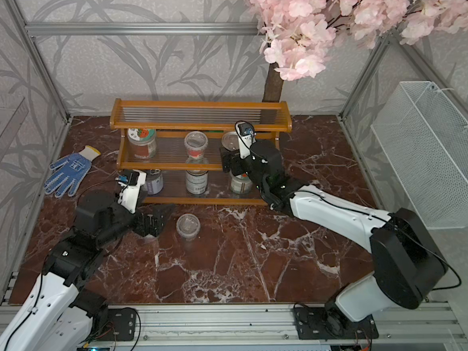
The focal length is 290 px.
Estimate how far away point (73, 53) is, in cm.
105.0
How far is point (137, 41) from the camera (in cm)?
102.2
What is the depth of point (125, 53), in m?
1.055
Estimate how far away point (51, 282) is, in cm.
50.0
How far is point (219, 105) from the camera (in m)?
0.851
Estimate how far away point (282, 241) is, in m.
0.895
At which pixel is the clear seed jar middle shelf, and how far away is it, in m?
(195, 142), 0.868 m
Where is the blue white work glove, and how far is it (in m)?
(69, 171), 1.055 m
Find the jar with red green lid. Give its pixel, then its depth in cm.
(143, 141), 84.3 cm
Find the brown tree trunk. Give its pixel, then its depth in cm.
(273, 87), 90.3 cm
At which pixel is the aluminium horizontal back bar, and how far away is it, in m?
(37, 29), 0.950 m
